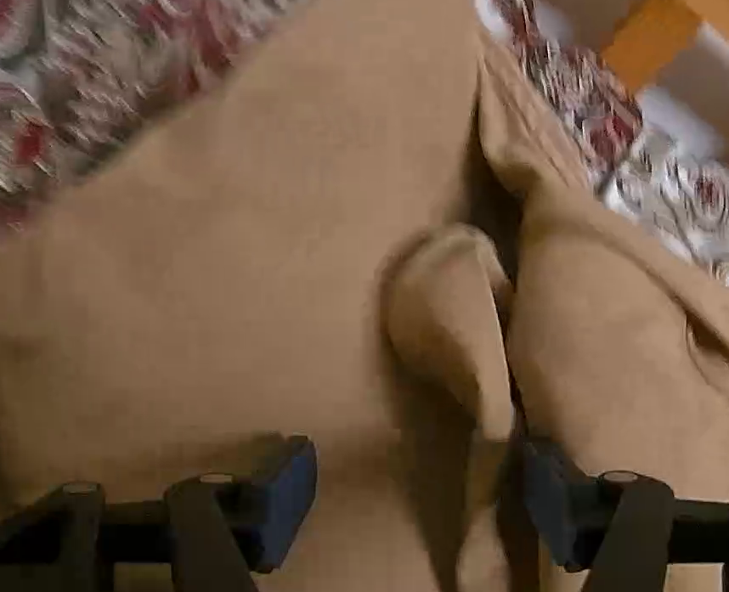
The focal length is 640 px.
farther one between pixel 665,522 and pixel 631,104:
pixel 631,104
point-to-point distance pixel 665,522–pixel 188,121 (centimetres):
15.7
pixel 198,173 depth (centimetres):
17.0
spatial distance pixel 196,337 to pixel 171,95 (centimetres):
8.4
